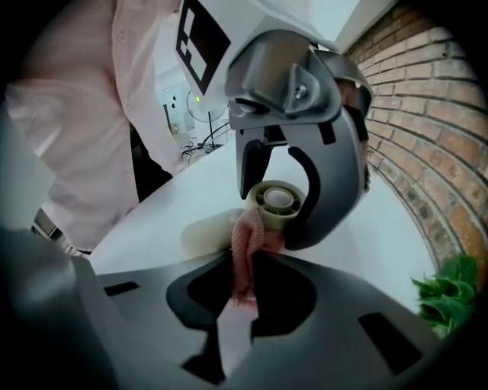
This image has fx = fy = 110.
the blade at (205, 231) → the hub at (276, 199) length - 8.0 centimetres
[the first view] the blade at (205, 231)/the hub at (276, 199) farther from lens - the hub
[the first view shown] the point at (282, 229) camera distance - 10.3 centimetres
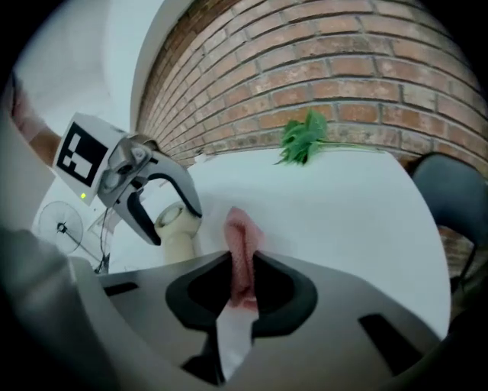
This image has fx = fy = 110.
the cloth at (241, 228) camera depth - 10.2 centimetres
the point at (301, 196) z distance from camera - 17.0 centimetres
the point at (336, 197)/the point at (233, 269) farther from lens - the point at (336, 197)
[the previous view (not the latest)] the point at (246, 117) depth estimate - 10.4 centimetres
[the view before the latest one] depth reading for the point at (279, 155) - 33.7 centimetres
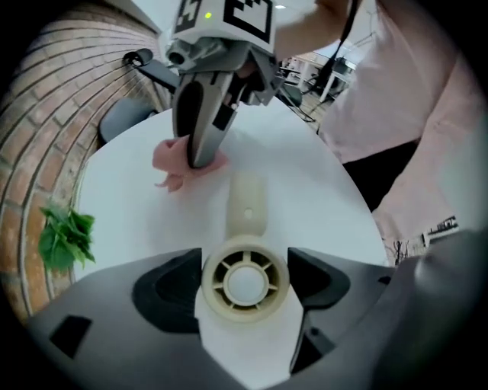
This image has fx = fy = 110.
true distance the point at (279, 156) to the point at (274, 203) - 8.3 centimetres
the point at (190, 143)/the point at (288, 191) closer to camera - the point at (190, 143)
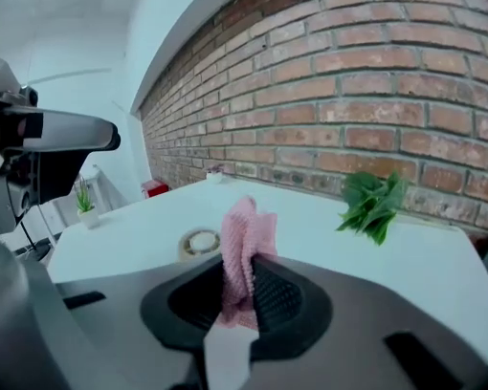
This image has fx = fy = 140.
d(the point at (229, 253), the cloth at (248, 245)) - 1.4 centimetres
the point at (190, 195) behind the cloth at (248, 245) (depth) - 33.2 centimetres
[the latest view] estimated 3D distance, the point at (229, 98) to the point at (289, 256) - 50.9 centimetres
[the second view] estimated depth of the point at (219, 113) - 41.2 centimetres
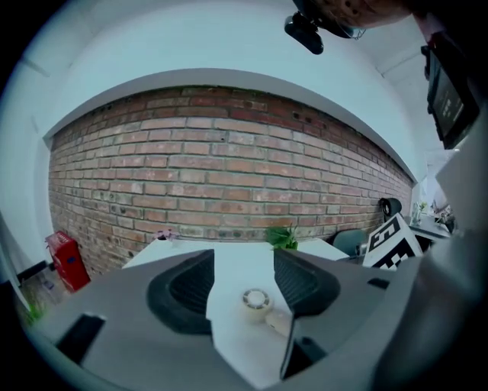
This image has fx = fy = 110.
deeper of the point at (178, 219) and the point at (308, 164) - the point at (308, 164)
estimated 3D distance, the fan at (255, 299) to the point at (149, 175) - 56.9 centimetres
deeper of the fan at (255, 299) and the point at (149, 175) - the point at (149, 175)
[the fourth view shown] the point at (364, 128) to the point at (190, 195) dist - 48.0 centimetres
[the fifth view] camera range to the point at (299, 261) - 6.4 centimetres
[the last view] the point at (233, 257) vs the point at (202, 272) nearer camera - the point at (202, 272)
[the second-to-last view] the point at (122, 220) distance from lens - 29.9 centimetres
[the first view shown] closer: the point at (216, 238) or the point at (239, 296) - the point at (239, 296)
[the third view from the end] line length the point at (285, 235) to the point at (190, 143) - 15.2 centimetres
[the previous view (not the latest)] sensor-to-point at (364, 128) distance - 23.2 centimetres
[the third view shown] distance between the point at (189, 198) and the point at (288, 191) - 13.5 centimetres
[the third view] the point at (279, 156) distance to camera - 17.9 centimetres
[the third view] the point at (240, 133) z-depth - 19.6 centimetres
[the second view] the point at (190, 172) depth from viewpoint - 49.2 centimetres
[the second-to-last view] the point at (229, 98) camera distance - 44.3 centimetres
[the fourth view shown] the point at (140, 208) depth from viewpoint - 35.6 centimetres
